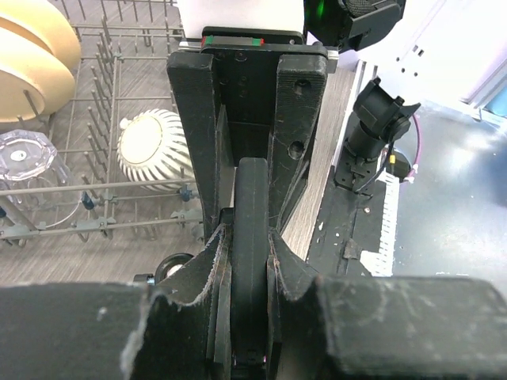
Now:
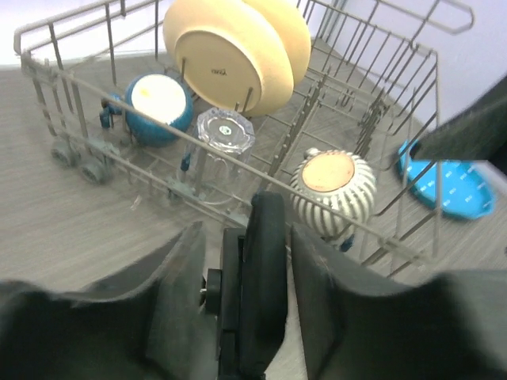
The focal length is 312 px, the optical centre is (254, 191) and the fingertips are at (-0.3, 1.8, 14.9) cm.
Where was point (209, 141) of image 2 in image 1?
[6, 177]
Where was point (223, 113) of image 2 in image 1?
[6, 139]
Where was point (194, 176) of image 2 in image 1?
[16, 216]
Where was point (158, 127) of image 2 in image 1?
out of view
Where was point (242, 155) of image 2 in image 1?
[55, 166]
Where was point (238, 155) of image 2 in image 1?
[50, 169]
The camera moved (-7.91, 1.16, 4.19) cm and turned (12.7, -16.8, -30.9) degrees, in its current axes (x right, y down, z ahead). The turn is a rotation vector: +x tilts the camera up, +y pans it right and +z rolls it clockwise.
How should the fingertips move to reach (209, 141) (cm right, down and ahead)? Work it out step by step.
Match in image 1: (6, 177)
Lens distortion: small
Corrected for the turn = (6, 177) rotated by (-12.7, 16.8, 30.9) degrees = (147, 158)
Disparity in x = 147 - 209 = -62 px
Pixels from centre = 147 - 254 = -107 px
Depth = (focal length · move right - pixels from centre · move ahead) / disparity = (312 · (-7.91) - (-107) · 4.19) / (-62) = (-2467.92 - (-448.33)) / (-62) = -2019.59 / (-62) = 32.6 cm
Right of the camera = (x - centre x) · depth / focal length = (209 - 254) · 32.6 / 312 = -4.7 cm
Down from the camera = (y - centre y) · depth / focal length = (141 - 191) · 32.6 / 312 = -5.2 cm
Offset = (right, down, depth) - fingertips = (-4.7, -5.2, 32.6) - (-0.3, 1.8, 14.9) = (-4.4, -7.0, 17.7) cm
If I closed now, would that point be between the fingertips? no
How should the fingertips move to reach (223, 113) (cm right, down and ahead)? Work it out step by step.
Match in image 1: (6, 139)
Lens distortion: small
Corrected for the turn = (6, 139) rotated by (-12.7, 16.8, 30.9) degrees = (165, 132)
Disparity in x = 165 - 223 = -58 px
Pixels from centre = 165 - 254 = -89 px
Depth = (focal length · move right - pixels from centre · move ahead) / disparity = (312 · (-7.91) - (-89) · 4.19) / (-58) = (-2467.92 - (-372.91)) / (-58) = -2095.01 / (-58) = 36.1 cm
Right of the camera = (x - centre x) · depth / focal length = (223 - 254) · 36.1 / 312 = -3.6 cm
Down from the camera = (y - centre y) · depth / focal length = (113 - 191) · 36.1 / 312 = -9.0 cm
Offset = (right, down, depth) - fingertips = (-3.6, -9.0, 36.1) - (-0.3, 1.8, 14.9) = (-3.3, -10.8, 21.2) cm
If I closed now, would that point be between the fingertips? no
